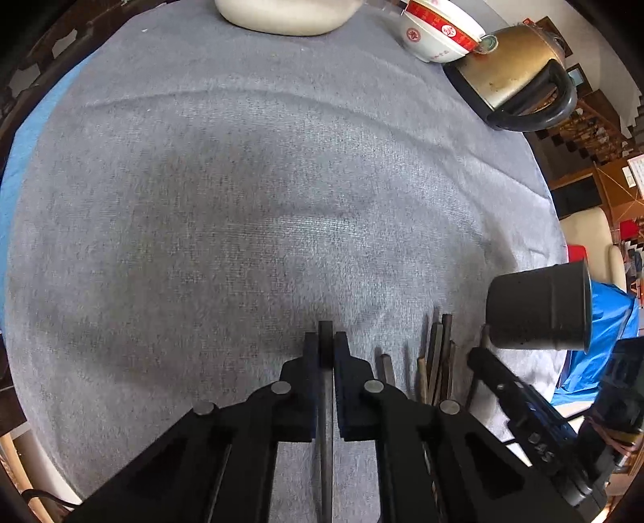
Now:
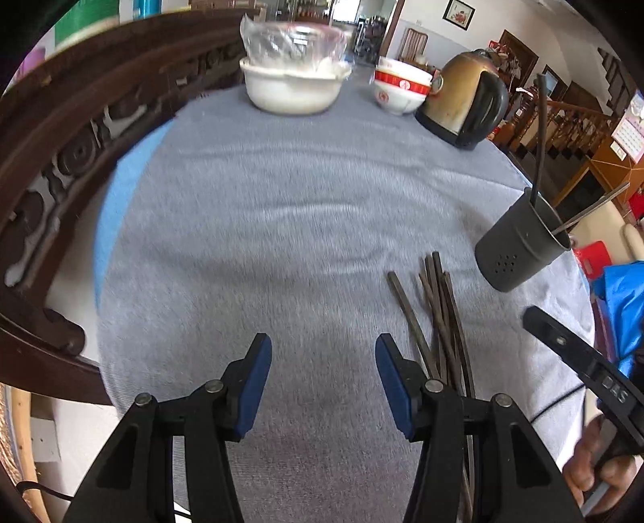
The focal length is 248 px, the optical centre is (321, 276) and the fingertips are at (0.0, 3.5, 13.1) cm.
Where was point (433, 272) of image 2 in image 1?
[438, 350]
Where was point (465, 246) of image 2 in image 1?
[480, 289]
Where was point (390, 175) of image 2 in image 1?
[410, 160]
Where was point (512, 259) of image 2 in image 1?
[530, 338]
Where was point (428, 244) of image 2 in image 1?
[440, 291]
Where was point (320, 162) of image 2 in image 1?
[302, 121]
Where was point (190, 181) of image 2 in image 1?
[85, 161]
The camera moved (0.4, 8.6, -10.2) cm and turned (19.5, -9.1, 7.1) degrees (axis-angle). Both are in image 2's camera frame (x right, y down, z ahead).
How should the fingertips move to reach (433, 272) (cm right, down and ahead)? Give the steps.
In image 1: (438, 350)
Lens distortion: significant, but it mostly cancels in the depth
Corrected for the turn = (438, 350) rotated by (-19.5, 9.1, -7.1) degrees = (537, 448)
Disparity in y = 448 - 272 = 176 px
Pixels from centre = 448 - 276 = 172 px
Depth = (focal length · move down - pixels from centre · move ahead) / disparity = (248 · 8.6 - 172 · (-10.2)) / 176 = (2132.8 - (-1754.4)) / 176 = 3887.2 / 176 = 22.1 cm
Right of the camera ≈ 10.7 cm
Down from the camera ≈ -0.4 cm
From the fingertips = (right, down, depth) - fingertips = (10.7, -0.4, 22.1) - (0.0, 3.5, 13.1) = (10.7, -3.9, 9.0) cm
Between the fingers? no
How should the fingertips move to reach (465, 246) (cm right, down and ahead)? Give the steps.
In image 1: (480, 289)
Lens distortion: significant, but it mostly cancels in the depth
Corrected for the turn = (480, 289) rotated by (-19.5, 9.1, -7.1) degrees = (564, 359)
Disparity in y = 359 - 246 = 113 px
Pixels from centre = 359 - 276 = 83 px
Depth = (focal length · move down - pixels from centre · move ahead) / disparity = (248 · 8.6 - 83 · (-10.2)) / 113 = (2132.8 - (-846.6)) / 113 = 2979.4 / 113 = 26.4 cm
Right of the camera ≈ 17.6 cm
Down from the camera ≈ -3.7 cm
From the fingertips = (right, down, depth) - fingertips = (17.6, -3.7, 26.4) - (0.0, 3.5, 13.1) = (17.6, -7.2, 13.3) cm
Between the fingers? no
